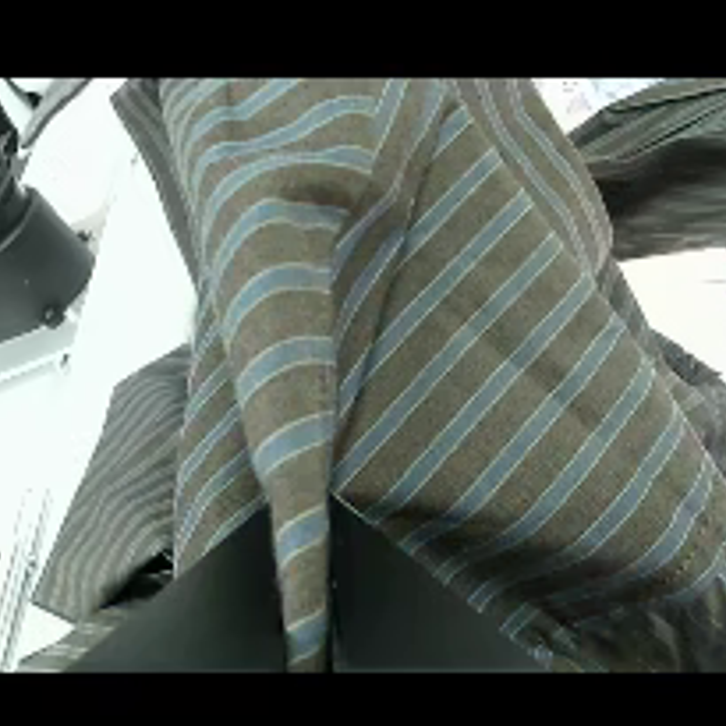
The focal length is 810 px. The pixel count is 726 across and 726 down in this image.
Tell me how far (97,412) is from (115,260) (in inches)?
7.03

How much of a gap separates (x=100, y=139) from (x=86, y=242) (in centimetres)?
21.6

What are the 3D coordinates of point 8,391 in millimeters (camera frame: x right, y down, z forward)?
(-281, 22, 626)

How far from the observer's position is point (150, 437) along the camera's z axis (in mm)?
427

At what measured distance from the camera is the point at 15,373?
62.5 cm

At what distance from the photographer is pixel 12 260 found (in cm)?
60.3

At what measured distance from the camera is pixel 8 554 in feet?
1.61

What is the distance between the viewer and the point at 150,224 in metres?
0.72

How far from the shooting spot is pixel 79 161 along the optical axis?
859mm

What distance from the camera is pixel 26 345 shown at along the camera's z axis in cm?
63.4

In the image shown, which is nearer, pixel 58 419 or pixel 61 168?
pixel 58 419

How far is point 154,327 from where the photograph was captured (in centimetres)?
61.0

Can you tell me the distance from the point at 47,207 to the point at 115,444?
0.30 metres

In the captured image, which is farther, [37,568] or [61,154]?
[61,154]

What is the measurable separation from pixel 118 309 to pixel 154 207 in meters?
0.14

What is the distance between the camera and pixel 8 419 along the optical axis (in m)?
0.60

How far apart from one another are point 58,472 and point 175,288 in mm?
184

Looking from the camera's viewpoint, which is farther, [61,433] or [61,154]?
[61,154]

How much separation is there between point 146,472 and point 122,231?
1.189 ft

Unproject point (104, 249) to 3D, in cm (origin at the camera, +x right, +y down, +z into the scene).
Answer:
(-22.2, -9.8, 69.2)

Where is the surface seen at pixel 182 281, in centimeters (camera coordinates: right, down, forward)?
(-14.4, -6.5, 64.6)
